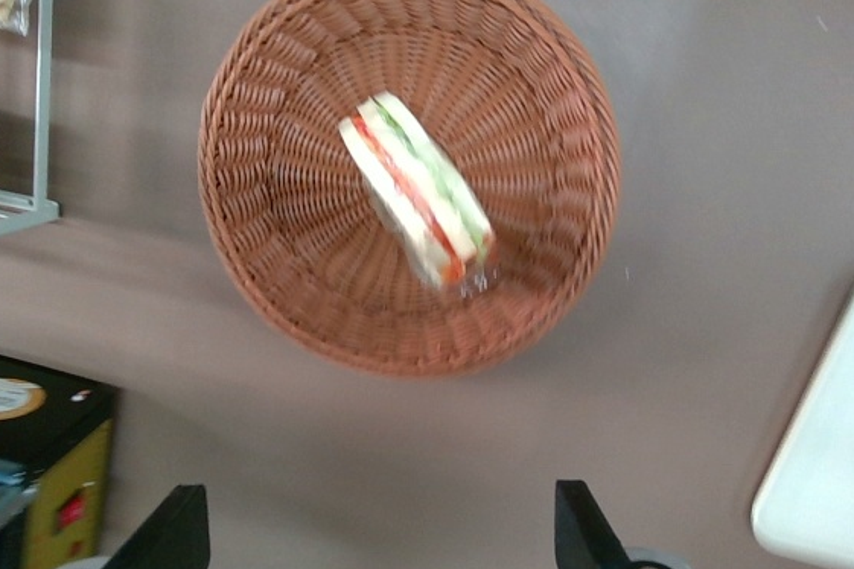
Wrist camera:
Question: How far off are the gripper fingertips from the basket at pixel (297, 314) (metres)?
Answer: About 0.302 metres

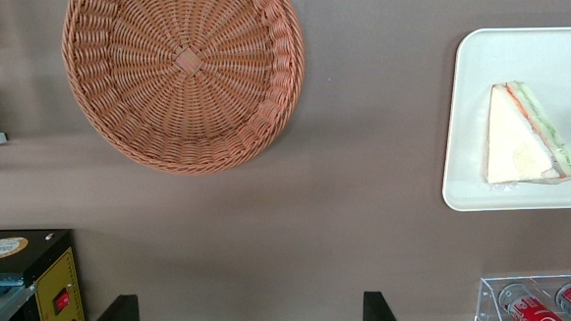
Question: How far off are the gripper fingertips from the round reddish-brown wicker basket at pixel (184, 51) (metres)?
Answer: About 0.408 metres

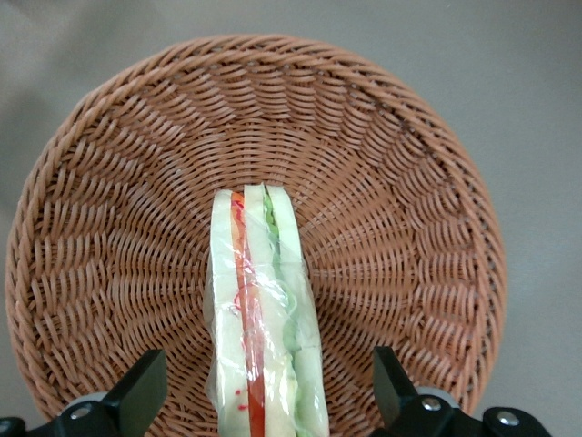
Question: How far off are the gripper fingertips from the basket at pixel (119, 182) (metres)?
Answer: About 0.162 metres

